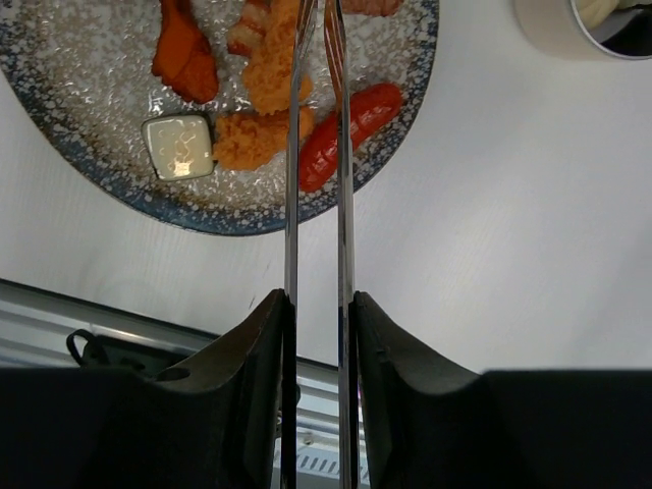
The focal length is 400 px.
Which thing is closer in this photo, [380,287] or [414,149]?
[414,149]

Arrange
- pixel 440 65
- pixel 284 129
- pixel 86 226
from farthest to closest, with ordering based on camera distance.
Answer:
pixel 86 226 > pixel 440 65 > pixel 284 129

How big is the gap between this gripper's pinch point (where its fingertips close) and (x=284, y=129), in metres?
0.153

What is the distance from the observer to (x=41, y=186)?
292 mm

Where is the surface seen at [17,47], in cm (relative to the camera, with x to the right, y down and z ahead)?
(-19.1, -12.4, 24.3)

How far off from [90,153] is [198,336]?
0.579ft

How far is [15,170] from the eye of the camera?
0.286m

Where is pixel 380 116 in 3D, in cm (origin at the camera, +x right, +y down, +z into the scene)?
(3.5, -8.7, 26.1)

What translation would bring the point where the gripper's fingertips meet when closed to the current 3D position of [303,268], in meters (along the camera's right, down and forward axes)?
(-0.019, -0.002, 0.190)

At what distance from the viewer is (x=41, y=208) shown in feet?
0.980

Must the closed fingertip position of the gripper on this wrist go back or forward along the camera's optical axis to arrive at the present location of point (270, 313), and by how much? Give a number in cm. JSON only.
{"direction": "back", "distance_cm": 3.4}

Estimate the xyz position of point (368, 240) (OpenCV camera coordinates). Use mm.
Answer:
(34, -6, 334)

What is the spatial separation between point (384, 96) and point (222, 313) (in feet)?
0.732

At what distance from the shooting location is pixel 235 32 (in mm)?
248

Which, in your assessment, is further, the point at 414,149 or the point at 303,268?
the point at 303,268

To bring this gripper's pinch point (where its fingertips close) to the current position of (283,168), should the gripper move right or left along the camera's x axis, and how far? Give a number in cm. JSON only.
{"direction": "left", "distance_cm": 3.1}

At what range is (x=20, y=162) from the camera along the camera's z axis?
0.284 metres

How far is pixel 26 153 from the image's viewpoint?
11.10 inches

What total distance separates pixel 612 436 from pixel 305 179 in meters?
0.258

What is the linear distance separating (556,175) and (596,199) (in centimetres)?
4.7

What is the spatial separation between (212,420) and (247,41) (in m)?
0.253

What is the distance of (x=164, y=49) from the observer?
0.234 meters

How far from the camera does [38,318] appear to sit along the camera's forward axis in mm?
333

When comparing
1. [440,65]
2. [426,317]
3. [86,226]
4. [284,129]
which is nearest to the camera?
[284,129]

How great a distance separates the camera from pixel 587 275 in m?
0.371

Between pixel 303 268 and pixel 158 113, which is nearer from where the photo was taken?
pixel 158 113

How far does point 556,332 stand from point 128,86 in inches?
17.01
